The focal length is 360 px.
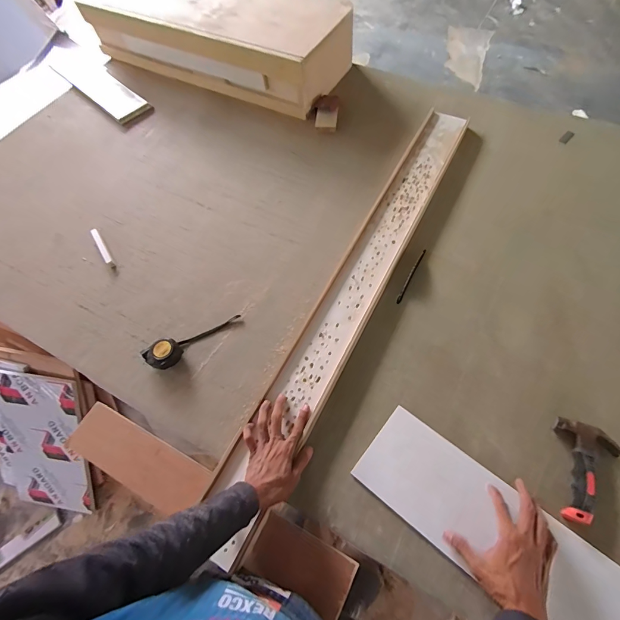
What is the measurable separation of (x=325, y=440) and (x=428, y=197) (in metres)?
0.61

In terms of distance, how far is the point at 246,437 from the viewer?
613 millimetres

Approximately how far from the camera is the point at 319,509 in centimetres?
58.8

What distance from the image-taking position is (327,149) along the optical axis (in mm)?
1002

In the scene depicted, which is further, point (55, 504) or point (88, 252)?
point (55, 504)

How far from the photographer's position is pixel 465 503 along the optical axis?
1.845 ft

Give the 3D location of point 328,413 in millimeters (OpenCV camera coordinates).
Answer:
(36, 195, 669)

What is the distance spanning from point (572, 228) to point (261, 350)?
29.35 inches

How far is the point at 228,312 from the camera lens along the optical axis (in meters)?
0.78

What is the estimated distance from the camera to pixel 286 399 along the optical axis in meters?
0.66

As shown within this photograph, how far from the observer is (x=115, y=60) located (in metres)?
1.25

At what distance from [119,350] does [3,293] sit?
320 millimetres

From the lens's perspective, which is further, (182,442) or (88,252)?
(182,442)

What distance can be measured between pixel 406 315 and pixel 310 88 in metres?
0.71

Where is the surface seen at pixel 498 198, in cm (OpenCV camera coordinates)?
(43.5, -25.7, 80.9)

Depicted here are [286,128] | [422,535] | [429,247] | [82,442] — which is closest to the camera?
[422,535]

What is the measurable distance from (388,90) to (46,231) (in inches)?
41.42

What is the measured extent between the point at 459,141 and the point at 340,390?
2.424 feet

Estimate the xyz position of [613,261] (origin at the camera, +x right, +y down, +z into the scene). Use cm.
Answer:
(66.6, -10.6, 75.8)

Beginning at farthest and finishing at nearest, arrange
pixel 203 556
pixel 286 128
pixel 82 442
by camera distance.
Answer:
pixel 286 128 > pixel 82 442 > pixel 203 556

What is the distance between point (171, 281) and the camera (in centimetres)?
84.4

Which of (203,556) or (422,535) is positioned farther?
(422,535)

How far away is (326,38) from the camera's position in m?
0.96
